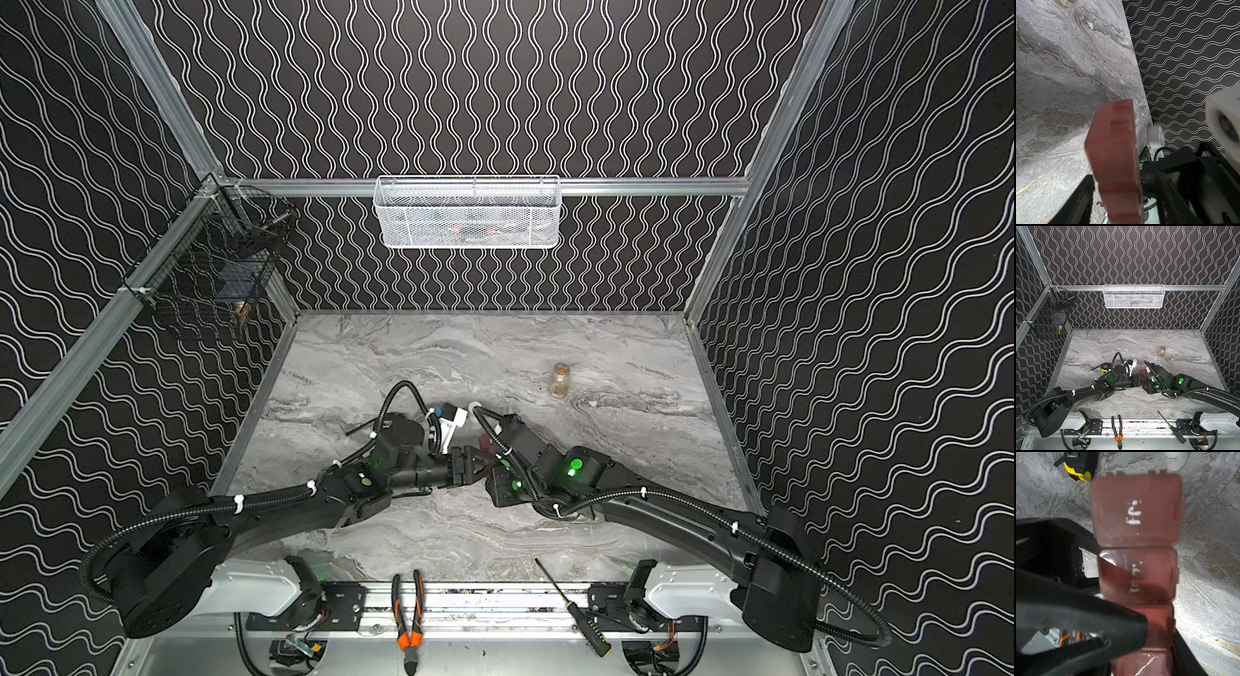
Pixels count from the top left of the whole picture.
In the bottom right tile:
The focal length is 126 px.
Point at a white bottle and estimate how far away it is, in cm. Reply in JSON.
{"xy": [1176, 459], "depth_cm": 18.8}
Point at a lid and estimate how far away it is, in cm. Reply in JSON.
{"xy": [1160, 625], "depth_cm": 6.8}
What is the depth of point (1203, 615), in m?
0.194
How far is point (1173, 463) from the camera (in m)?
0.196
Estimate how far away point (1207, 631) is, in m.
0.192
